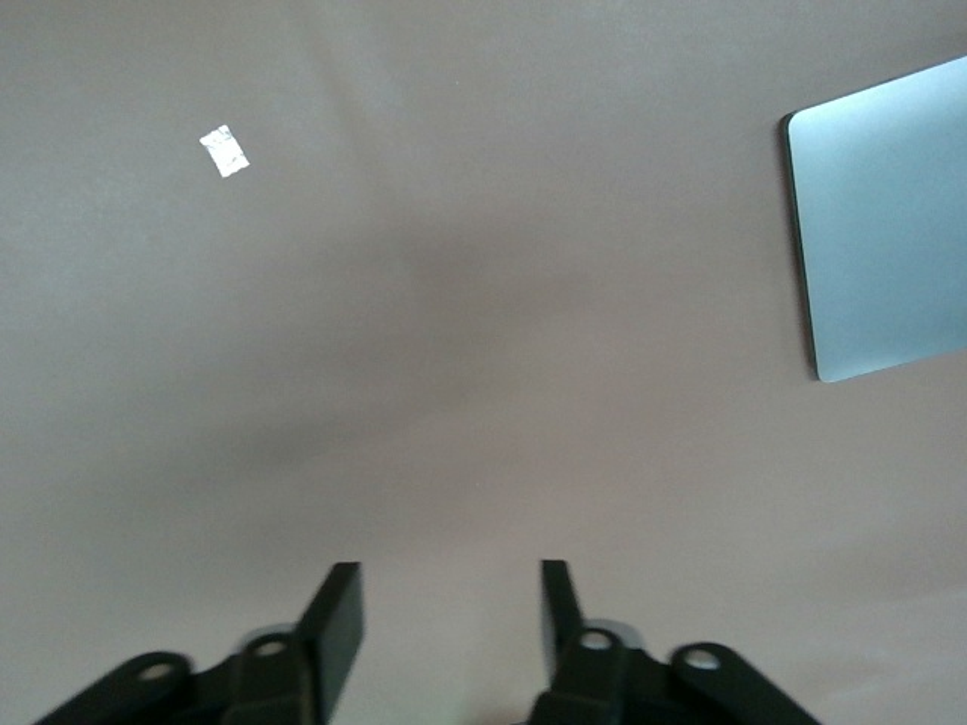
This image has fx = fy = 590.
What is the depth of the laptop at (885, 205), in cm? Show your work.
True size ≈ 21.1 cm
Endpoints: (873, 87), (903, 365)
Size in pixels = √((903 − 873)² + (365 − 87)²) = 280 px
Distance = focal length × true size ÷ size in pixels = 590 × 21.1 ÷ 280 = 44.5 cm
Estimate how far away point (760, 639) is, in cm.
58.5
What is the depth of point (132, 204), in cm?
42.9
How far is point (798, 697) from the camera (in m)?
0.62
